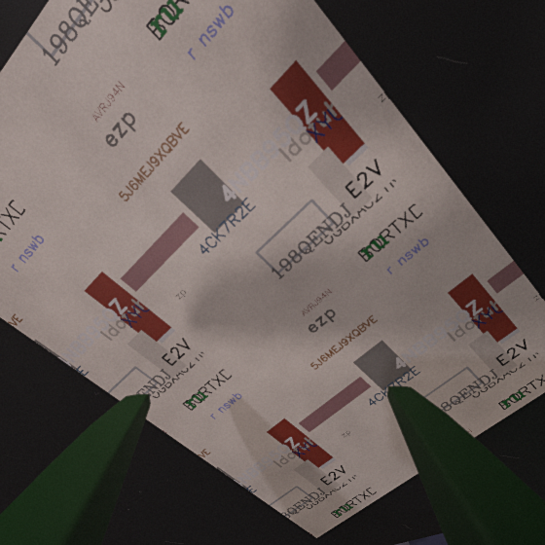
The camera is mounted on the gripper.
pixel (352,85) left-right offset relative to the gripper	3 cm right
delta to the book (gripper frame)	1 cm left, 4 cm up, 4 cm forward
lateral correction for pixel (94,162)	Left
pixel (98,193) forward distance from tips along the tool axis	4 cm
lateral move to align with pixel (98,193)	6 cm left
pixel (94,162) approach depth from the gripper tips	4 cm
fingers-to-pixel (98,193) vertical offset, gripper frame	5 cm up
